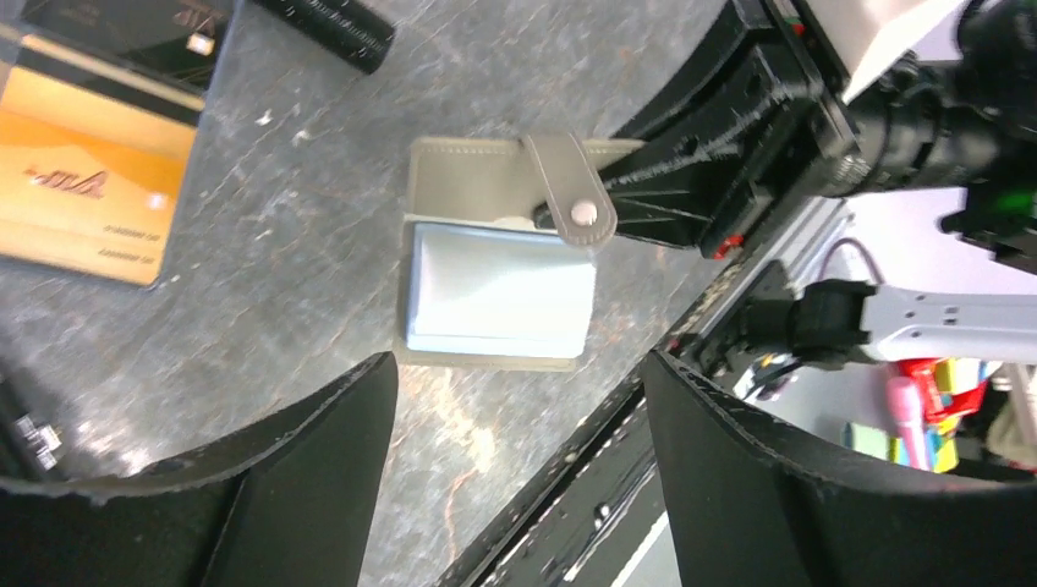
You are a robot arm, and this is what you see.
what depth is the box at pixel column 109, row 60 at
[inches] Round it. 12 inches
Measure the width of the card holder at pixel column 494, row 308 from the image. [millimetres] 94 millimetres
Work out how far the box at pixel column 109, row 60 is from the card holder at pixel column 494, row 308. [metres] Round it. 0.26 metres
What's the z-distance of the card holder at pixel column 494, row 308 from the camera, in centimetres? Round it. 26 centimetres
